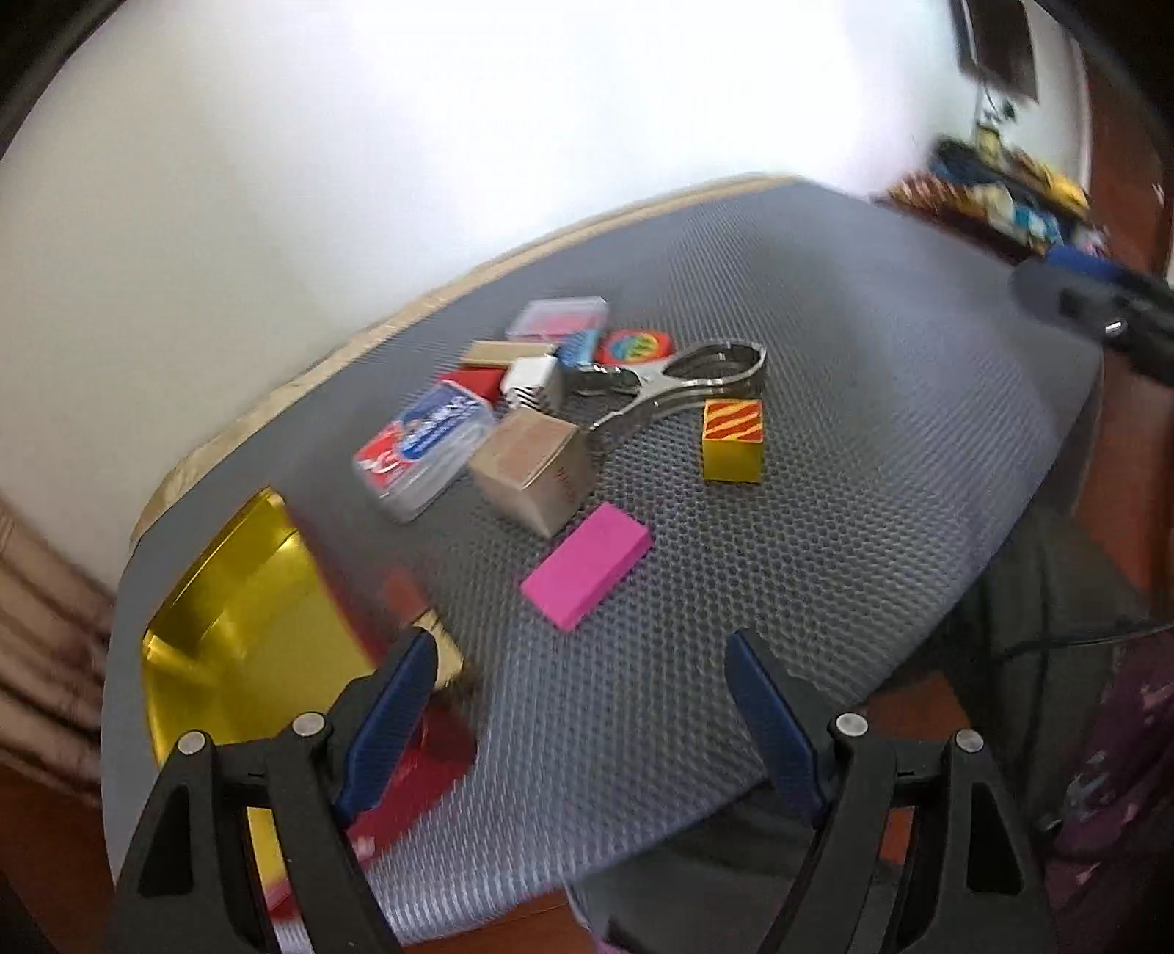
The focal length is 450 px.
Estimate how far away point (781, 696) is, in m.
0.080
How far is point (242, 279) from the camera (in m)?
0.390
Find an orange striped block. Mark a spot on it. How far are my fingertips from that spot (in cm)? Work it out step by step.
Where the fingertips would meet: at (578, 622), depth ≈ 13.1 cm
Orange striped block: at (731, 425), depth ≈ 21.7 cm
Ahead = object depth − fingertip depth = 21.7 − 13.1 = 8.6 cm
Right of the fingertips ≈ 7.7 cm
Down from the fingertips ≈ -7.4 cm
Straight-line distance = √(ahead² + right² + down²) = √(8.6² + 7.7² + (-7.4)²) = 13.7 cm
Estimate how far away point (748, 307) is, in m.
0.329
